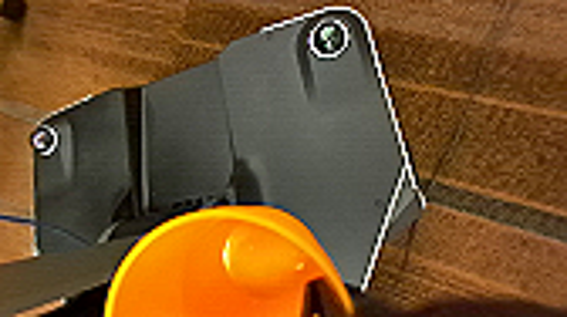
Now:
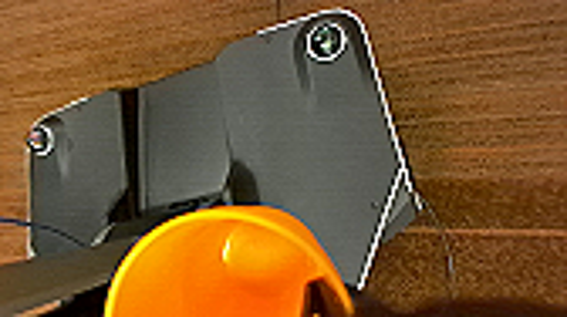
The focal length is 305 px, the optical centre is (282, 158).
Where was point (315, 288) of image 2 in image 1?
on the gripper
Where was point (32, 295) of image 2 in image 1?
on the gripper
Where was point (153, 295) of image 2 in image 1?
on the gripper
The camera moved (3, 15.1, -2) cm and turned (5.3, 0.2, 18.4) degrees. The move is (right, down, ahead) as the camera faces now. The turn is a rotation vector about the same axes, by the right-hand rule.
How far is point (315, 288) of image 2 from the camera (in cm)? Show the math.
In image 1: it moves with the camera, so can't triangulate
Depth by eye ~ 10.7 cm
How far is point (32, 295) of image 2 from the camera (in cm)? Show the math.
In image 1: it moves with the camera, so can't triangulate
Depth by eye ~ 19.6 cm
